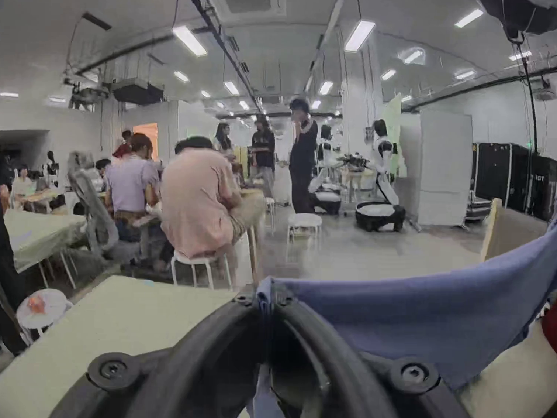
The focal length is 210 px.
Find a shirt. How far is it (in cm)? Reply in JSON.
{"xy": [198, 225], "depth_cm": 104.1}
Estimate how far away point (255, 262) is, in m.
1.796
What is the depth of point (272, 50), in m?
5.571
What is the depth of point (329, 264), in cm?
194.5
